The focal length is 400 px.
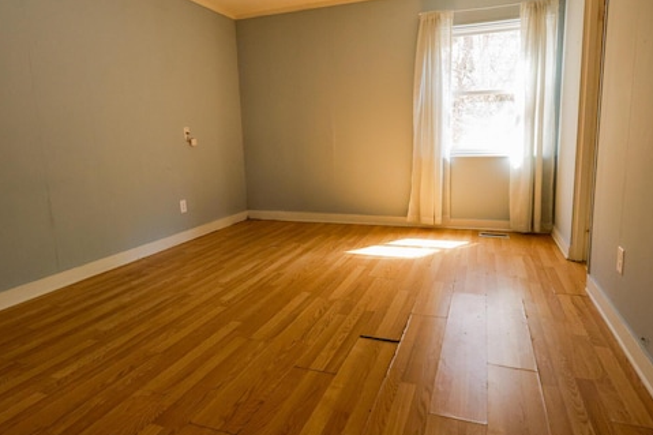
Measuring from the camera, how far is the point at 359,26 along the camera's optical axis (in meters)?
4.30

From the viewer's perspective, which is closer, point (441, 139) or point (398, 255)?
point (398, 255)

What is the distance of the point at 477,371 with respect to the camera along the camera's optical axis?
177cm

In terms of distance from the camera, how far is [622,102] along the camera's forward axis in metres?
1.99

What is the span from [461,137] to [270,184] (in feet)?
7.81

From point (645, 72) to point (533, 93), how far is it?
2.18 meters

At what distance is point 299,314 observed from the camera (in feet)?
7.88

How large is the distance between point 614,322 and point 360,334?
1303mm

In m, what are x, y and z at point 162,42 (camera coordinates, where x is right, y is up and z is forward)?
(-1.56, 1.67, 3.75)

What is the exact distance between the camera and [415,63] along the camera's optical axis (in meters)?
4.14

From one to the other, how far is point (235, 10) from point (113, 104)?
210 cm

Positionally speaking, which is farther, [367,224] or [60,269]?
[367,224]

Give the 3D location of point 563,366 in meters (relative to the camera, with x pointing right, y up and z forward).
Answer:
(1.07, -0.66, 1.78)

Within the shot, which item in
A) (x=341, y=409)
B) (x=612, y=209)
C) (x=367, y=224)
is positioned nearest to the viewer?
(x=341, y=409)

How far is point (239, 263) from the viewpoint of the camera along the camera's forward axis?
3.40 metres

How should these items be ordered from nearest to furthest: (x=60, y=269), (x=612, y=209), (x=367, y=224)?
(x=612, y=209)
(x=60, y=269)
(x=367, y=224)

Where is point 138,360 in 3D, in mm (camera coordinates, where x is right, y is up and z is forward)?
(-909, -689, 1972)

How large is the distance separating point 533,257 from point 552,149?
1.20 meters

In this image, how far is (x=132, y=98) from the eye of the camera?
3.46m

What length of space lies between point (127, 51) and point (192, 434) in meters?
3.17

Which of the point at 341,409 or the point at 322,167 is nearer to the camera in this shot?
the point at 341,409

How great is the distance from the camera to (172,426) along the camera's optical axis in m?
1.51

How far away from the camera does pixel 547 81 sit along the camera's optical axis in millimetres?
3660
